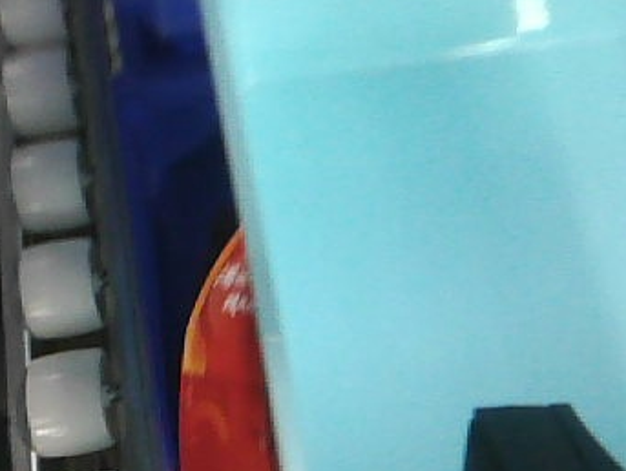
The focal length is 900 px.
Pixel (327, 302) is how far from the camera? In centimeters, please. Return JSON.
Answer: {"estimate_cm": 27.6}
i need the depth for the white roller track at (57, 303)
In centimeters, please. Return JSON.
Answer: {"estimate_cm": 28.7}
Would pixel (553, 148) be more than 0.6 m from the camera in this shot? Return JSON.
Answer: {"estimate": false}
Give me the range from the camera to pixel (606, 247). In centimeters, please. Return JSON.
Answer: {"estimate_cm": 29.4}
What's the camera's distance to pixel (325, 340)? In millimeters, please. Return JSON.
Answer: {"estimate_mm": 273}
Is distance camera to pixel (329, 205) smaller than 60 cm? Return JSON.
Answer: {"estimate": true}
